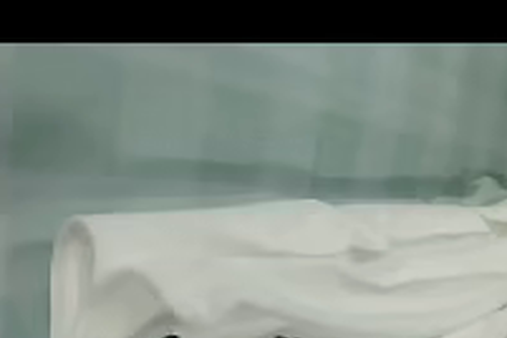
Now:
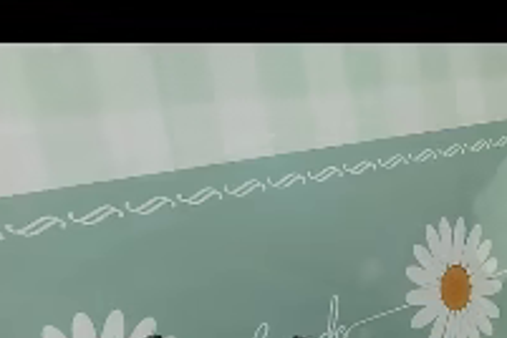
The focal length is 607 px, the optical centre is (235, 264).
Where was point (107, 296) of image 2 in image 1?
out of view
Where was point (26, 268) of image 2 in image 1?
out of view
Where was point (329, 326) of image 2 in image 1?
out of view
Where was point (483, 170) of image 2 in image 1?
out of view
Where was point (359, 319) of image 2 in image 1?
out of view
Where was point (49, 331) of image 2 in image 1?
out of view
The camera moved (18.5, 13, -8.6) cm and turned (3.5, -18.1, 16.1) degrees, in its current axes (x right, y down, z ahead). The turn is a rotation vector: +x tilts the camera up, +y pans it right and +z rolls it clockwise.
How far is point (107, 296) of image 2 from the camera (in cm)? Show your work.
In image 1: out of view, so can't triangulate
Depth: about 34.8 cm
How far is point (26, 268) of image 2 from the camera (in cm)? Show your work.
In image 1: out of view, so can't triangulate
Depth: about 32.6 cm
